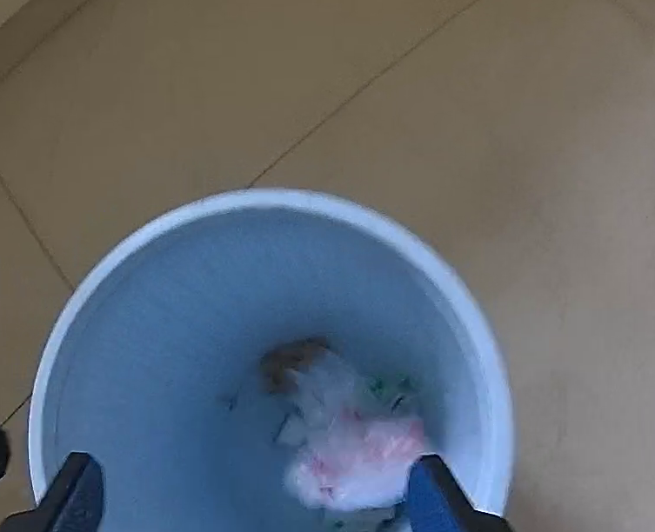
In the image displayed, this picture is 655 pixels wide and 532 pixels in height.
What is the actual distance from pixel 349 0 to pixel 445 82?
4.49 inches

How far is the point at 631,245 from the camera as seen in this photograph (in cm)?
31.5

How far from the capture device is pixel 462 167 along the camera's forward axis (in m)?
0.346

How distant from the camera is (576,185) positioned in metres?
0.333

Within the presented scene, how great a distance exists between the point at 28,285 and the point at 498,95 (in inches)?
14.78

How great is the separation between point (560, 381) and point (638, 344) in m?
0.060

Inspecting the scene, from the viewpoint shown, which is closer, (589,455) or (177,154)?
(589,455)

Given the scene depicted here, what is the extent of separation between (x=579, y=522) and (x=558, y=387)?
0.269 ft

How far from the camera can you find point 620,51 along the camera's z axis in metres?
0.361

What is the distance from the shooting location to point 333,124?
14.54 inches

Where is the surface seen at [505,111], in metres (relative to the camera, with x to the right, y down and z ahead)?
(0.127, -0.110, 0.356)

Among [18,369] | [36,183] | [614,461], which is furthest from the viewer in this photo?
[36,183]

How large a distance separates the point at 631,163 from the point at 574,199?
0.059 metres

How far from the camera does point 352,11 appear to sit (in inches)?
15.89

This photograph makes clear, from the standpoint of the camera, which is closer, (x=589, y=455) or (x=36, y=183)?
(x=589, y=455)

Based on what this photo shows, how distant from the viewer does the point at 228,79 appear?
1.297ft

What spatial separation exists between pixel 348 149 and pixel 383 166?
0.027 m

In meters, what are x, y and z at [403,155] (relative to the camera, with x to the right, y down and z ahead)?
(0.052, -0.075, 0.355)

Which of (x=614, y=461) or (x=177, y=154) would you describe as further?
(x=177, y=154)

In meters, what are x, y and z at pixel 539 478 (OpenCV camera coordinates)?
(0.126, 0.117, 0.276)

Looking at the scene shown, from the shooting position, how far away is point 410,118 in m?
0.363

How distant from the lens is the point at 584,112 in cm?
34.9

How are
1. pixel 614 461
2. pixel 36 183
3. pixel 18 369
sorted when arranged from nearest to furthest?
1. pixel 614 461
2. pixel 18 369
3. pixel 36 183
